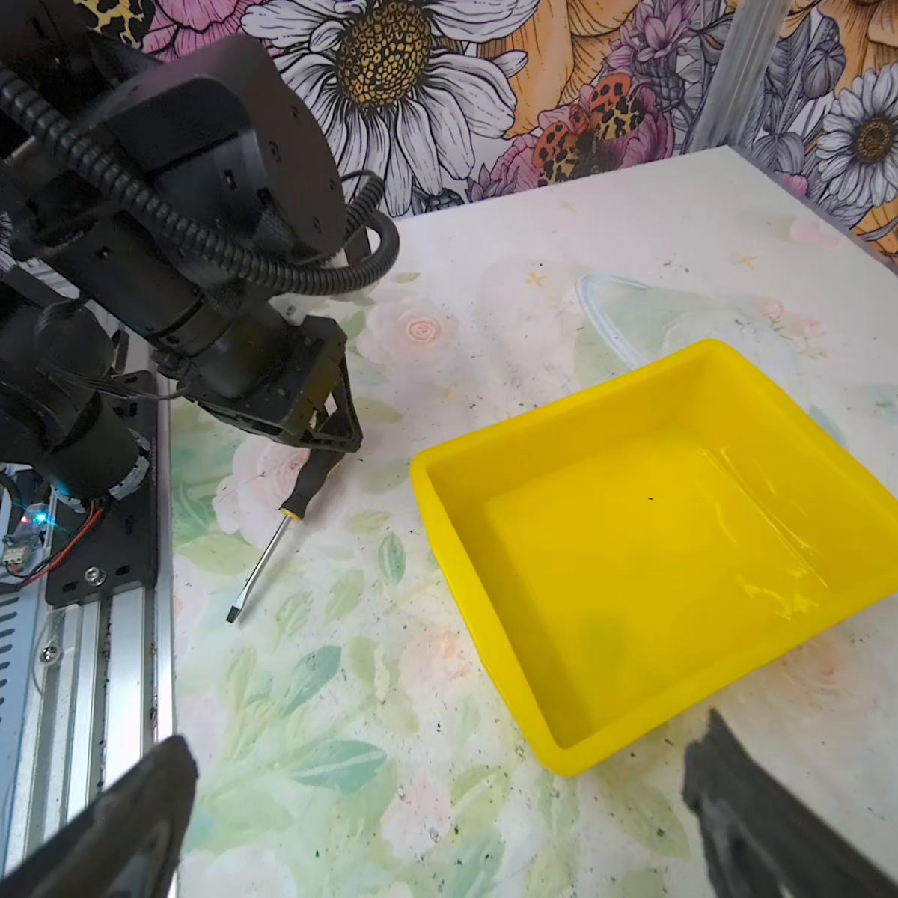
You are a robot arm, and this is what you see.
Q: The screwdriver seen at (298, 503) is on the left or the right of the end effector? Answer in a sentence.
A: The lateral correction needed for the screwdriver seen at (298, 503) is to the left.
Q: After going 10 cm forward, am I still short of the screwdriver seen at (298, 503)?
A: Yep
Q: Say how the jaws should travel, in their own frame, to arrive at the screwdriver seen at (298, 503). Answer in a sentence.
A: Move 9.9 cm to the left, 9.2 cm down and 25.0 cm forward.
